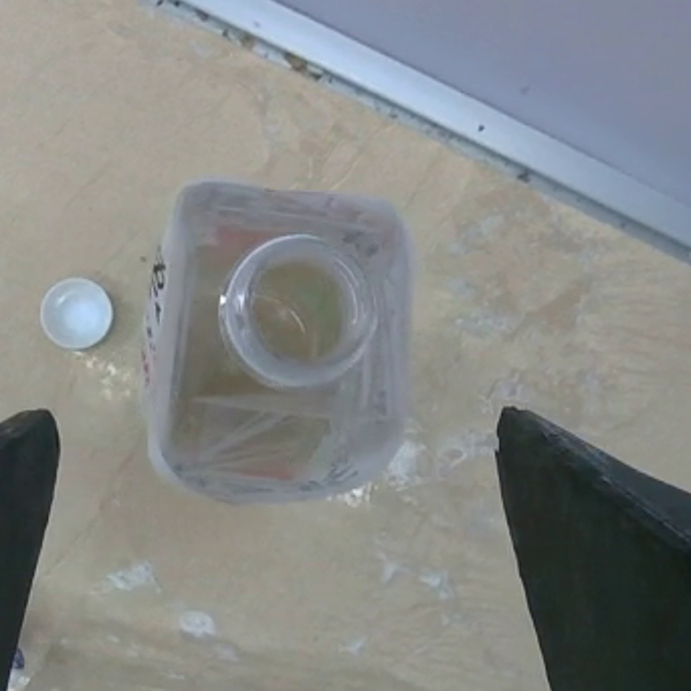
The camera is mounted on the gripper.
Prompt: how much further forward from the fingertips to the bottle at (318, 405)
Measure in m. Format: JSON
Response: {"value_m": 0.02}

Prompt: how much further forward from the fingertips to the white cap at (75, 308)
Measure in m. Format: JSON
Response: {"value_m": 0.15}

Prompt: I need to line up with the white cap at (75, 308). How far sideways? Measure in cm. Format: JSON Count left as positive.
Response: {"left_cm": 9}

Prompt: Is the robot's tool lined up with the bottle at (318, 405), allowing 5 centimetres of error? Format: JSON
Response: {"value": true}

